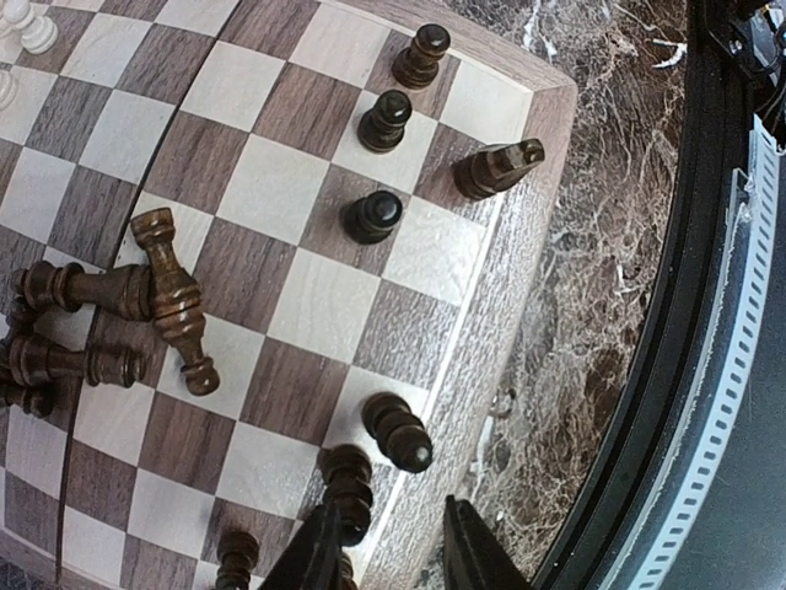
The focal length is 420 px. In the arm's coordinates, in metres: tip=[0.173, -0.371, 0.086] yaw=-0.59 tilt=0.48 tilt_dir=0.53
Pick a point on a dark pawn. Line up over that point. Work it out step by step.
Dark pawn: at (399, 433)
Spot straight below the gripper: (367, 468)
Error right in the picture ≈ 0.006 m
Error up in the picture ≈ 0.017 m
Picture right, in the arm's axes = (cos(yaw), sin(yaw)) = (cos(-0.59), sin(-0.59)) = (0.831, -0.556)
Picture up, in the arm's axes = (-sin(yaw), cos(yaw)) = (0.556, 0.831)
Move = error right * picture right + error up * picture up = 0.006 * (0.831, -0.556) + 0.017 * (0.556, 0.831) = (0.014, 0.011) m
New position = tip + move = (0.173, -0.371) + (0.014, 0.011) = (0.187, -0.360) m
Length of the move = sqrt(0.014^2 + 0.011^2) = 0.018 m
Lined up to begin with (within 0.02 m)? 0.018 < 0.02, so yes
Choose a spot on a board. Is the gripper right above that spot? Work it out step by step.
Board: at (219, 113)
Spot straight below the gripper: (367, 468)
Error right in the picture ≈ -0.047 m
Error up in the picture ≈ 0.118 m
Picture right, in the arm's axes = (cos(yaw), sin(yaw)) = (cos(-0.59), sin(-0.59)) = (0.831, -0.556)
Picture up, in the arm's axes = (-sin(yaw), cos(yaw)) = (0.556, 0.831)
Move = error right * picture right + error up * picture up = -0.047 * (0.831, -0.556) + 0.118 * (0.556, 0.831) = (0.027, 0.124) m
New position = tip + move = (0.173, -0.371) + (0.027, 0.124) = (0.200, -0.247) m
Length of the move = sqrt(0.027^2 + 0.124^2) = 0.127 m
Lined up (within 0.02 m)? 0.127 >= 0.02, so no
